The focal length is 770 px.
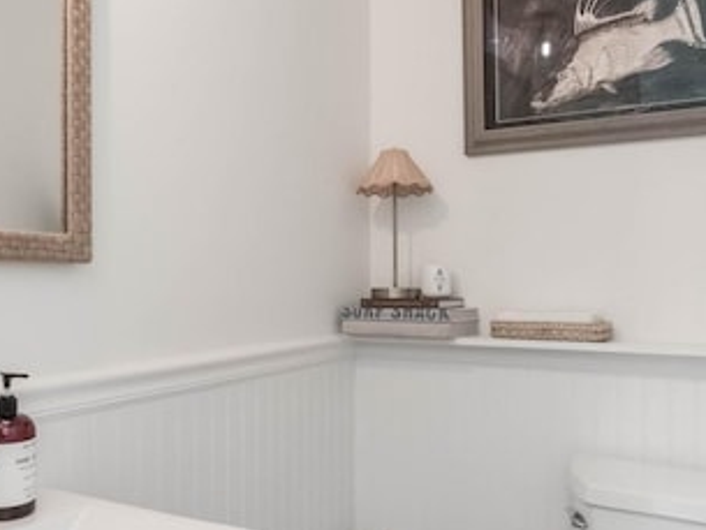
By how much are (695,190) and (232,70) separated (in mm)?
1034

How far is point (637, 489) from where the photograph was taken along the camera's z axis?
1.48 m

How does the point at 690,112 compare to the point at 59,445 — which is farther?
the point at 690,112

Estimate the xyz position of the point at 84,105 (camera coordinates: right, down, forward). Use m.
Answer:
(-0.43, -0.26, 1.21)

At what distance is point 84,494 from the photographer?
1201 millimetres

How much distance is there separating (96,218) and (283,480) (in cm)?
77

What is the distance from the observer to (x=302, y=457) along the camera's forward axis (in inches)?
69.8

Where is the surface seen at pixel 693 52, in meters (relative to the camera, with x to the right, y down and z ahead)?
(0.74, -0.46, 1.73)

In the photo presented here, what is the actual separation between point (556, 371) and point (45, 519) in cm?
117

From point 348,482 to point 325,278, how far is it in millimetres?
537

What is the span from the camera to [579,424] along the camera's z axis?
1.75 meters

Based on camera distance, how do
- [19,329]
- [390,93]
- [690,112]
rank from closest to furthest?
[19,329] → [690,112] → [390,93]

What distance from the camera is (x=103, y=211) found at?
1.27 metres

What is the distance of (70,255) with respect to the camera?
118 cm

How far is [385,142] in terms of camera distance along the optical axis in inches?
82.5

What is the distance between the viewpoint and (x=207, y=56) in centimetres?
151

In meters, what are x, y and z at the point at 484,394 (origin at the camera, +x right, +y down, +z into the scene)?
(0.31, 0.31, 1.85)

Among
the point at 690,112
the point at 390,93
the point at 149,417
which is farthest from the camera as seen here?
the point at 390,93

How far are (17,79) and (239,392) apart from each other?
29.5 inches

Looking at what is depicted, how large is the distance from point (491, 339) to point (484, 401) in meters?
0.15

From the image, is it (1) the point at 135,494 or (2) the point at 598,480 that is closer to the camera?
(1) the point at 135,494

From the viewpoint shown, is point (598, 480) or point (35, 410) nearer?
point (35, 410)

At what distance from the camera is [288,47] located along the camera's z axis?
1761 millimetres
